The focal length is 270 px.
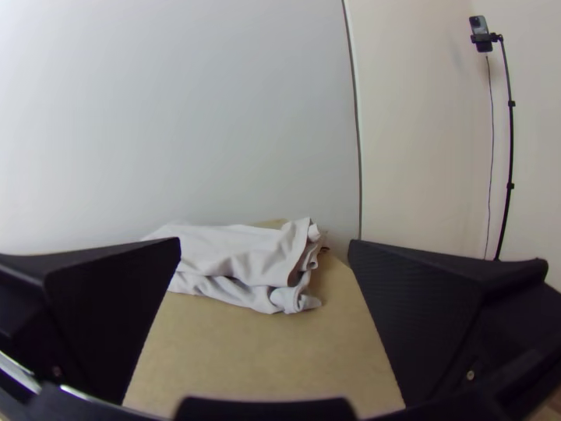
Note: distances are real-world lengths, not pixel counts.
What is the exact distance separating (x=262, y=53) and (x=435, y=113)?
26.62 inches

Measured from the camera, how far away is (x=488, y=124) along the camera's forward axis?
40.66 inches

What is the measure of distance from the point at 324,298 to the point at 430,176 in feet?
2.587

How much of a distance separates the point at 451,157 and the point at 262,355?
105.2cm

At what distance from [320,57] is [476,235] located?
3.703ft

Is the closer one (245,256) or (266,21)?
(245,256)

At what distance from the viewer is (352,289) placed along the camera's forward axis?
0.331m

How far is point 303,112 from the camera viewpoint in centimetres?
61.1

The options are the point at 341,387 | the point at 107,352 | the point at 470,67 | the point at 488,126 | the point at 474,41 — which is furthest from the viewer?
the point at 488,126

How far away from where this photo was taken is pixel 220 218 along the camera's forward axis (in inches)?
23.91

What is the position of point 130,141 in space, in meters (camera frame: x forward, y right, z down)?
(0.481, -0.311, -0.137)

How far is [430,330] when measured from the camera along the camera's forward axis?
0.059 m

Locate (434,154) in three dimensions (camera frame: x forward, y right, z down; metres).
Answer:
(0.864, 0.576, -0.190)

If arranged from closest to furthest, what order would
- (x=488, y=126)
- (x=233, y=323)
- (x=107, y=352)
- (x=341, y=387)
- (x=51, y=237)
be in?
(x=107, y=352)
(x=341, y=387)
(x=233, y=323)
(x=51, y=237)
(x=488, y=126)

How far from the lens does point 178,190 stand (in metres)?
0.553

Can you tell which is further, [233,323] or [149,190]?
[149,190]

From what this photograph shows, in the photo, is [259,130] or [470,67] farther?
[470,67]

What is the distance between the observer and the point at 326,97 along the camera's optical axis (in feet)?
2.043

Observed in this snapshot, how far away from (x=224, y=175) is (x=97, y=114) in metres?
0.318

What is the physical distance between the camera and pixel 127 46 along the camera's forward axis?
41.0 centimetres

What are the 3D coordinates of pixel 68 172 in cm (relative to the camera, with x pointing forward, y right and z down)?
(44.2, -45.7, -6.7)

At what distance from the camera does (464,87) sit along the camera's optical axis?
2.858 feet

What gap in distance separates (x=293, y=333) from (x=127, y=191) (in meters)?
0.451
